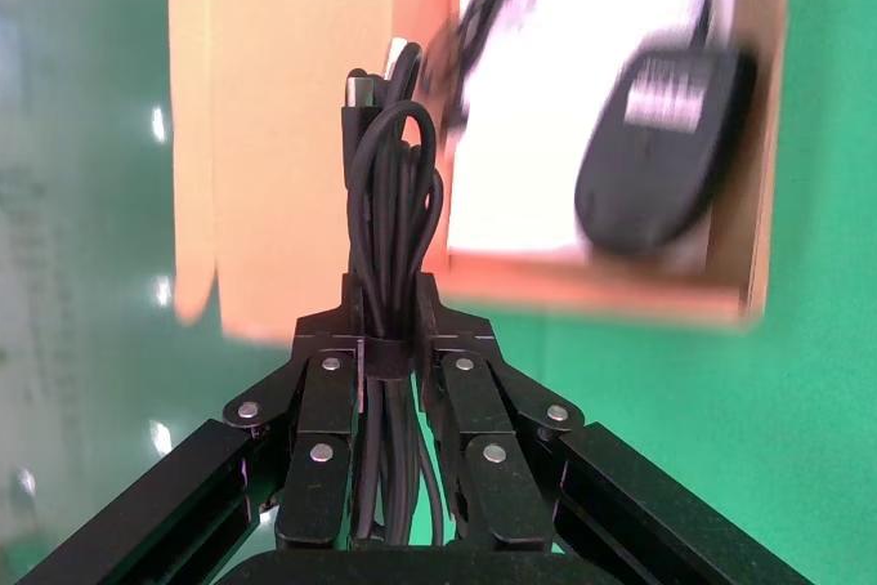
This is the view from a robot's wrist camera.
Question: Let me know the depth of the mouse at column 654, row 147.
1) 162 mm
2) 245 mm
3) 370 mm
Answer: 2) 245 mm

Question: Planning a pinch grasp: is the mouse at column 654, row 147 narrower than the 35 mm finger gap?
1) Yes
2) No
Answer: 2) No

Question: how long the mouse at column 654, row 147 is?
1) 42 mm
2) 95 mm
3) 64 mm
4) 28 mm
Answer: 2) 95 mm

